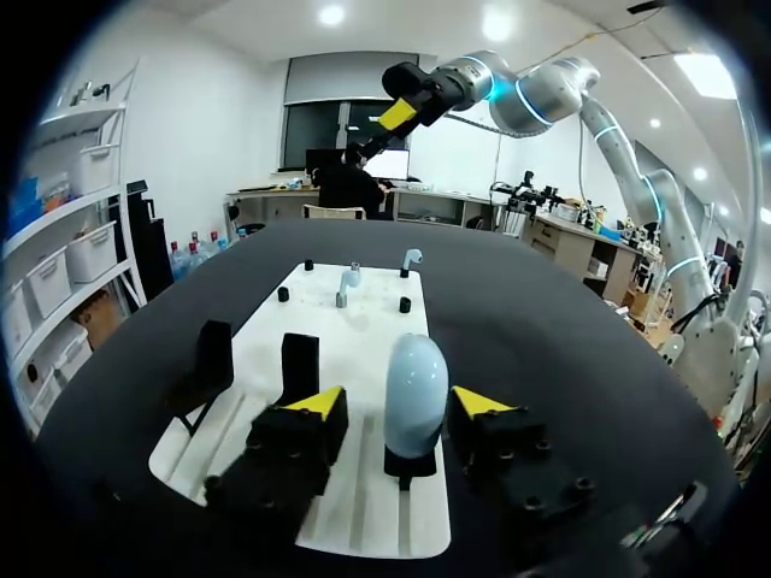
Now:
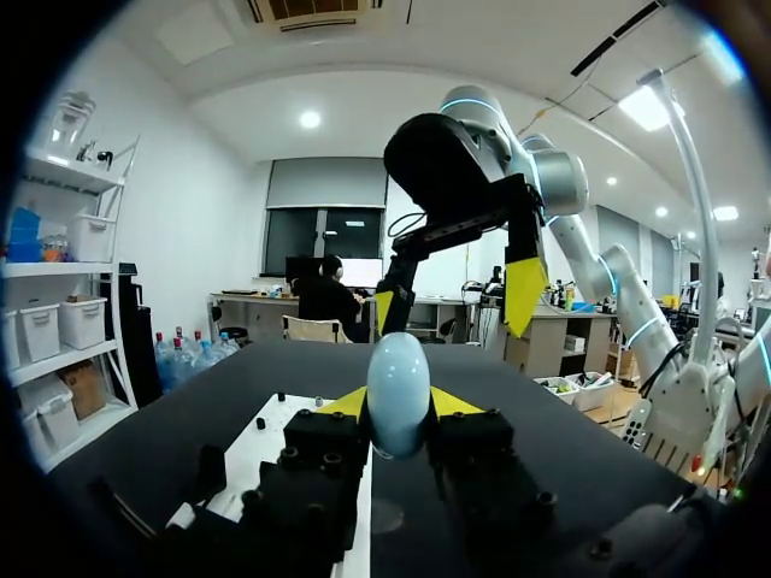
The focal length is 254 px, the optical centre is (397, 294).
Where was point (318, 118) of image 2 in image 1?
[340, 15]
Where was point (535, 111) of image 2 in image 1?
[583, 32]
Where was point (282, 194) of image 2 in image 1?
[301, 90]
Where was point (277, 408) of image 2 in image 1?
[304, 278]
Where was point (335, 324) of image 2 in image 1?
[358, 212]
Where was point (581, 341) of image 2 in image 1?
[604, 267]
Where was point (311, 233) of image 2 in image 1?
[333, 125]
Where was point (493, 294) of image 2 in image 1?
[522, 198]
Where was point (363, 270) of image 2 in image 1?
[388, 161]
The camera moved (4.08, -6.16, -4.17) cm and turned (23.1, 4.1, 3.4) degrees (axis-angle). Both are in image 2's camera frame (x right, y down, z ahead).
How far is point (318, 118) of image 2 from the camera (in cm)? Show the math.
Match in image 1: (340, 15)
Lens distortion: too large to triangulate
Estimated depth ≈ 196.6 cm
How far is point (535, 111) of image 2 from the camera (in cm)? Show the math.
Match in image 1: (583, 32)
Lens distortion: too large to triangulate
Estimated depth ≈ 151.1 cm
